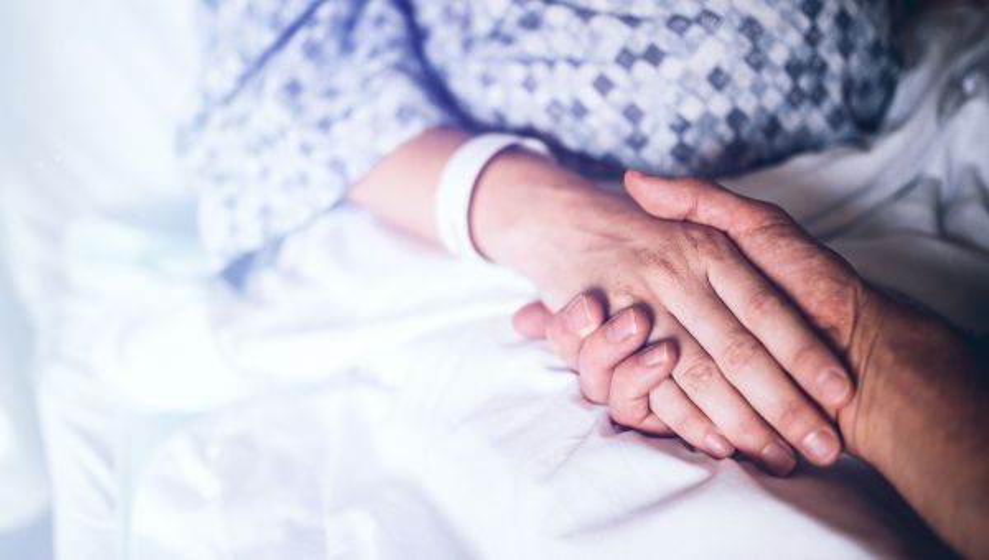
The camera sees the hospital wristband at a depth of 15.2 inches.
